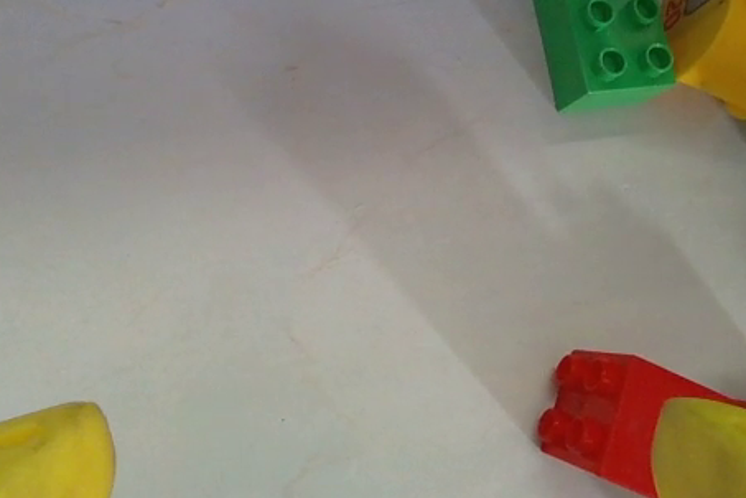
**If y counts upward from the bottom of the image, does min(y of the red brick at (611, 418), y of the green brick at (601, 25)) equal the y of the red brick at (611, 418)?**
yes

**To keep a napkin apart from the green brick at (601, 25), which side of the photo, left or right, should it be placed on?**
left

**I want a half-size crop that includes the green brick at (601, 25). Which half do I discard, right or left?**
left

**Where should a text box go to avoid covering the red brick at (611, 418), left or right?**
left

